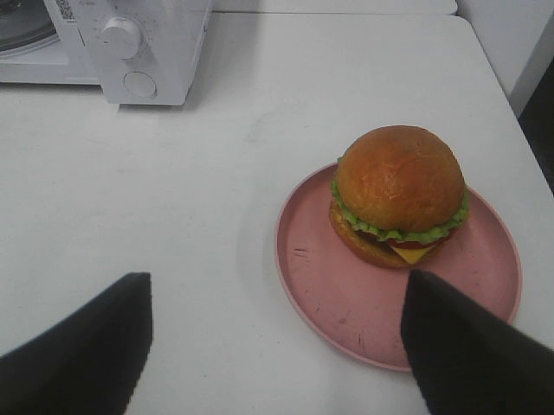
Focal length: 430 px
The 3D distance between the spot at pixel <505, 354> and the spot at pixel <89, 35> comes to 47.8cm.
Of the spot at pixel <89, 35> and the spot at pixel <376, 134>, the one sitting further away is the spot at pixel <89, 35>.
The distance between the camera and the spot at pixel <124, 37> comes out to 43.0cm.
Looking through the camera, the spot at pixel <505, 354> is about 7.7cm away.
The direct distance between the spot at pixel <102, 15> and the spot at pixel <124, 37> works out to 3.1cm.
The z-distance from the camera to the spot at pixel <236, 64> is 59.8cm.
